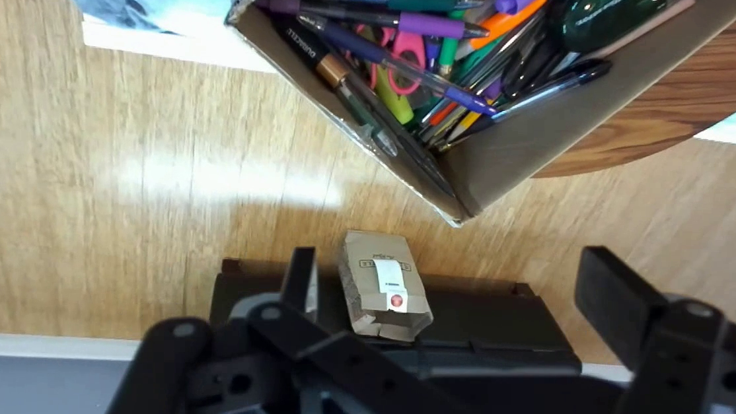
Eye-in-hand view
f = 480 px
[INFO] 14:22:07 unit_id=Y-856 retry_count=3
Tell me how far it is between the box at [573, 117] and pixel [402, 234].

I get 4.5 ft.

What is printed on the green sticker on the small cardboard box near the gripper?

The sticker is white and red, not green.

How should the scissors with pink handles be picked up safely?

Grip them by the handles and keep the blades pointed away from people.

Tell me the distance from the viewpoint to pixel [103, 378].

Close to 5.9 ft.

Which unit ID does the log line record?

The log line records unit ID Y-856.

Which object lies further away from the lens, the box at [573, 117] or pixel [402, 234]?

Pixel [402, 234] is further.

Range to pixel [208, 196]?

Roughly 5.0 ft.

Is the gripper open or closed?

The gripper is open, with its fingers spread apart.

